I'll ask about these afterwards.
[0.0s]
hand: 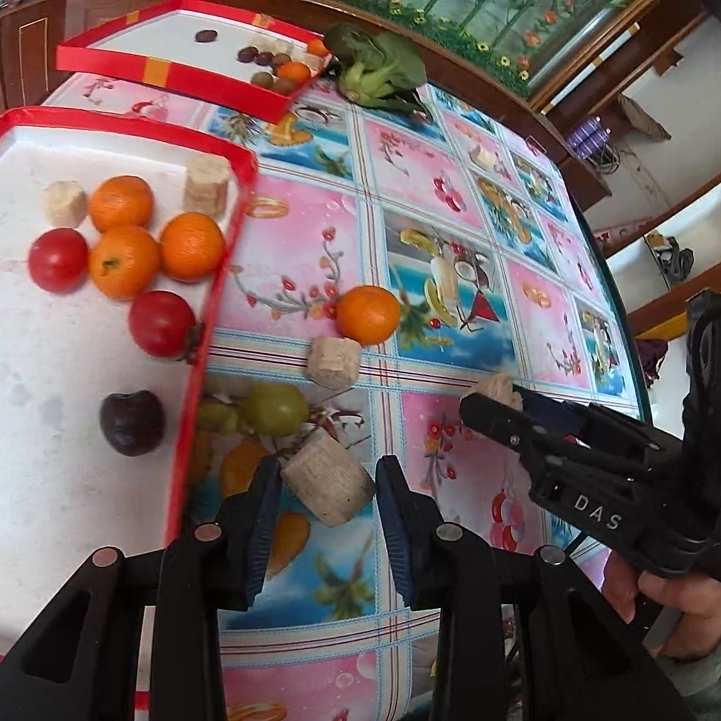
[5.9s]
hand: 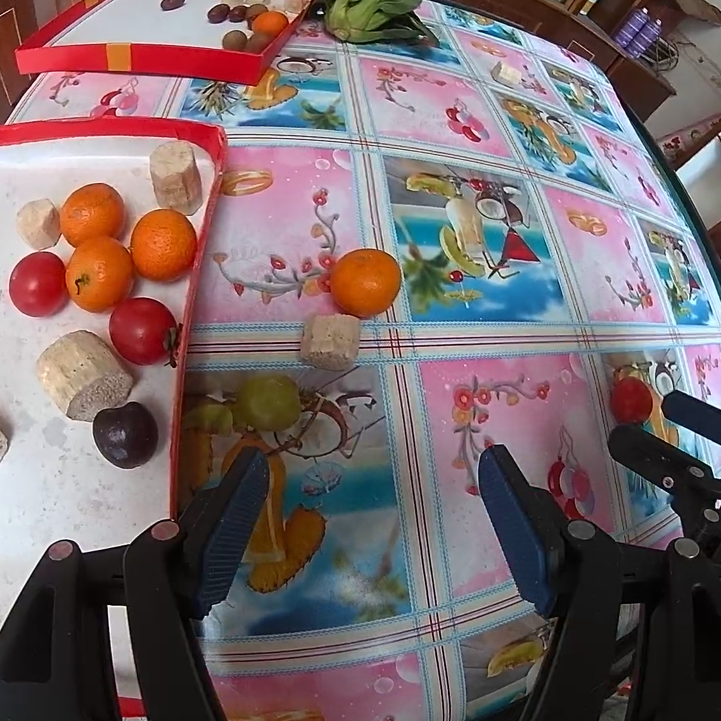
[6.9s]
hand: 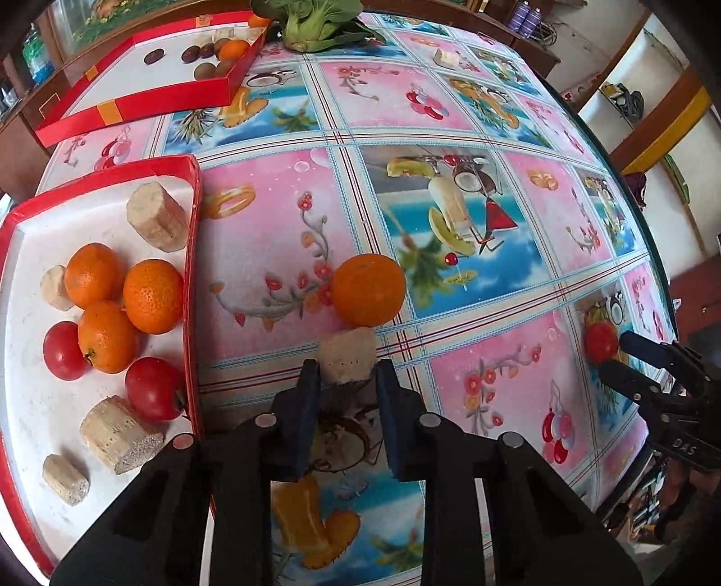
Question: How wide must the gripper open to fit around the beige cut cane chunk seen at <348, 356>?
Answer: 2.6 cm

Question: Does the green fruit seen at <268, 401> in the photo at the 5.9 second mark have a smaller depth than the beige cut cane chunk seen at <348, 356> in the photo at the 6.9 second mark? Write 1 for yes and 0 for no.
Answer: 0

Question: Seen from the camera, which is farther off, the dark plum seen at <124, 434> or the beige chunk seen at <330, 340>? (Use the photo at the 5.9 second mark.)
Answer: the beige chunk

